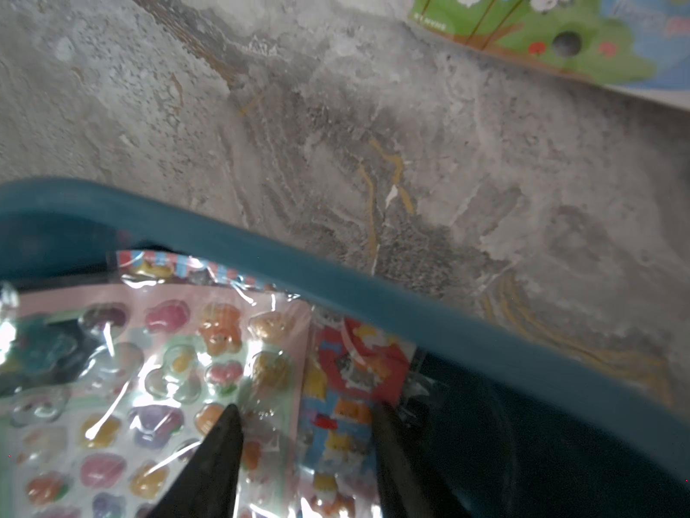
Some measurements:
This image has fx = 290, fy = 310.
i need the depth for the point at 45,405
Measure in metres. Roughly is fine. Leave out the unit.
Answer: 0.07
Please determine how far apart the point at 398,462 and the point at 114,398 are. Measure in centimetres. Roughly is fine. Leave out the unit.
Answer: 8
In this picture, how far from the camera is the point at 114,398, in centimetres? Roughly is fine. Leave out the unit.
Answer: 8
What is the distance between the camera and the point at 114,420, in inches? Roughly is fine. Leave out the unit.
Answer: 3
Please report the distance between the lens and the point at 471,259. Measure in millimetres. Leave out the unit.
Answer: 102
